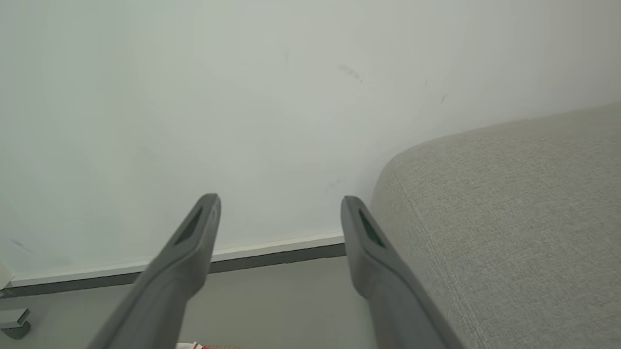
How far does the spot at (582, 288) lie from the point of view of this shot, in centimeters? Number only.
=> 22.3
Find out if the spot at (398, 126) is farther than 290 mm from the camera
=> yes
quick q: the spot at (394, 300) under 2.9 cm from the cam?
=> no
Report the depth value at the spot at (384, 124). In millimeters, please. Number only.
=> 607
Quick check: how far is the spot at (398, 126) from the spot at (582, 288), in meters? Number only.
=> 0.424
